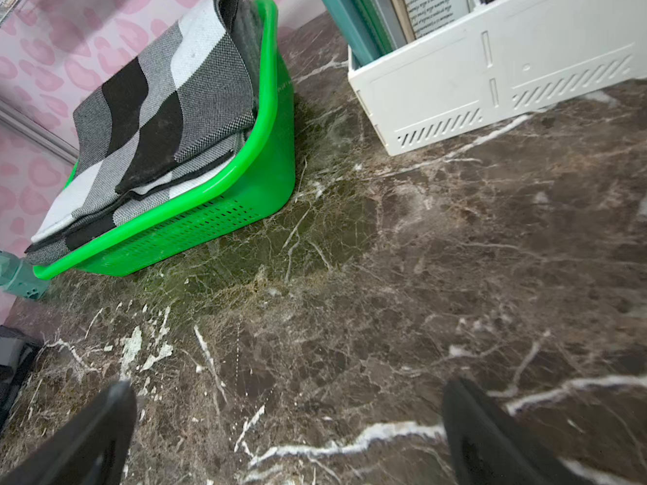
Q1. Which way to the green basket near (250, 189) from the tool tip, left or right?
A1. left

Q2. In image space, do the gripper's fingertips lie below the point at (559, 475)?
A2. no

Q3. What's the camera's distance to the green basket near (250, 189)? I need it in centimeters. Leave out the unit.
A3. 29.1

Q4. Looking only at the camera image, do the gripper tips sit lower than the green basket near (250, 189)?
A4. yes

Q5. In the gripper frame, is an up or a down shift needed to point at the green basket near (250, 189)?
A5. down

